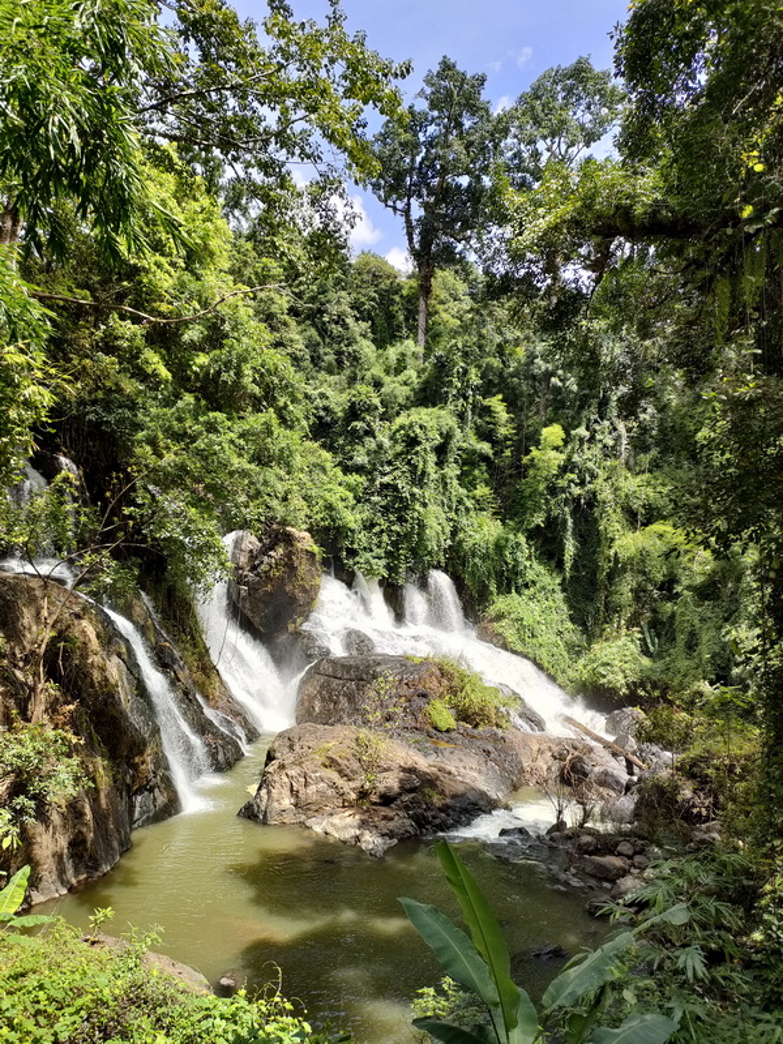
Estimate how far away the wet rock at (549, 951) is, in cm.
526.4
